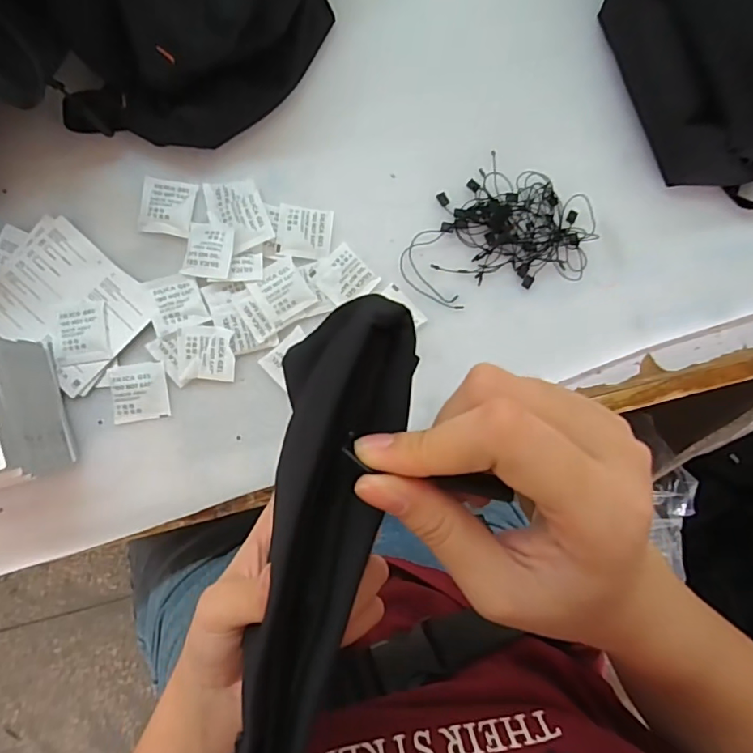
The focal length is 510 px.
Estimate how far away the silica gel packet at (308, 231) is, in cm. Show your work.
Edges: (277, 228), (331, 237)
Actual size ≈ 4.2 cm
Size in the image = √((331 − 277)² + (237 − 228)²) = 55 px
Depth = focal length × actual size / size in the image = 510 × 4.2 / 55 = 38.9 cm
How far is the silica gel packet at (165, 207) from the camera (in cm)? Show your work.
Edges: (140, 203), (193, 212)
Actual size ≈ 4.0 cm
Size in the image = √((193 − 140)² + (212 − 203)²) = 54 px
Depth = focal length × actual size / size in the image = 510 × 4.0 / 54 = 37.8 cm
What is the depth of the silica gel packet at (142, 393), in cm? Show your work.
Edges: (134, 363), (143, 421)
Actual size ≈ 4.2 cm
Size in the image = √((143 − 134)² + (421 − 363)²) = 59 px
Depth = focal length × actual size / size in the image = 510 × 4.2 / 59 = 36.3 cm
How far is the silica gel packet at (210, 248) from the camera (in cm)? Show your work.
Edges: (207, 223), (207, 279)
Actual size ≈ 4.1 cm
Size in the image = 279 − 223 = 56 px
Depth = focal length × actual size / size in the image = 510 × 4.1 / 56 = 37.3 cm
